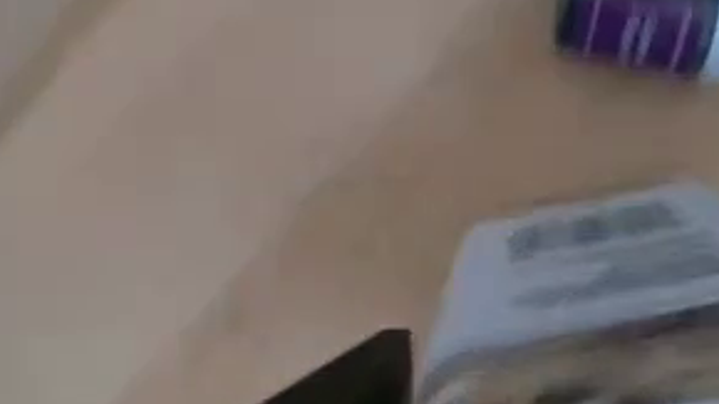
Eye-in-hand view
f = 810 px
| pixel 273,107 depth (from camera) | 151mm. |
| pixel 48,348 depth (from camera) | 168mm. |
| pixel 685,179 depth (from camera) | 140mm. |
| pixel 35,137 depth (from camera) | 160mm. |
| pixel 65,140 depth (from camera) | 159mm. |
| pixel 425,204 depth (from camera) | 150mm. |
